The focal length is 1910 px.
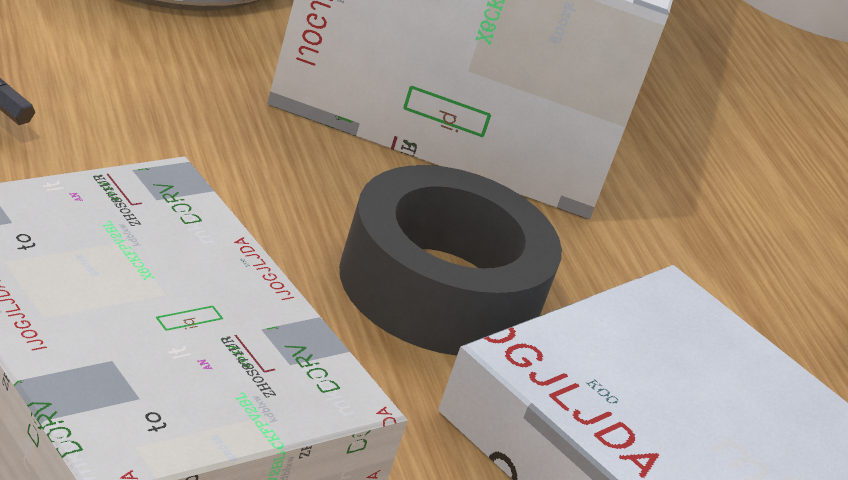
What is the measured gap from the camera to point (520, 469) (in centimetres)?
40.8

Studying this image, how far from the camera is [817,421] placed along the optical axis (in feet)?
1.390

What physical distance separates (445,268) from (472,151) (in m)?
0.073

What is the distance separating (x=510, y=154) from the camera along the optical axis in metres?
0.499

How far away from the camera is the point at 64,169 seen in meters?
0.461

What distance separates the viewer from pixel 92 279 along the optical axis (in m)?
0.383

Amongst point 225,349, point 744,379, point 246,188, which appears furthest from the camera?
point 246,188

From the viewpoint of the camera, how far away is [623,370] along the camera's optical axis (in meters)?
0.420

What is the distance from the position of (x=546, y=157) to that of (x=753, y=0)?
17.4cm

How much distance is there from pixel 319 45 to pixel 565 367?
0.413 ft

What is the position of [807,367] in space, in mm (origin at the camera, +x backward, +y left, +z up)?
(-476, -96, -32)

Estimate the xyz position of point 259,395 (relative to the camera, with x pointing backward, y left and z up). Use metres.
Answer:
(-0.368, 0.032, -0.030)

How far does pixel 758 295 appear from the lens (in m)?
0.497

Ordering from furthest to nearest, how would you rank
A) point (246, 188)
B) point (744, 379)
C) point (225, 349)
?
1. point (246, 188)
2. point (744, 379)
3. point (225, 349)

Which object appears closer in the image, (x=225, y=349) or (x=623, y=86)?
(x=225, y=349)

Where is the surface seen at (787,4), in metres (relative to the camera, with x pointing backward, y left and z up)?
(-0.635, -0.121, 0.078)

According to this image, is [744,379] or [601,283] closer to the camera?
[744,379]

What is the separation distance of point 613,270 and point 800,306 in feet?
0.169

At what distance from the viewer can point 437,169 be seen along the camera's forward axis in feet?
1.538

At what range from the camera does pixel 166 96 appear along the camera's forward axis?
49.9cm

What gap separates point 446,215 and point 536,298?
0.038 metres

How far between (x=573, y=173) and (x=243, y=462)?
6.79 inches
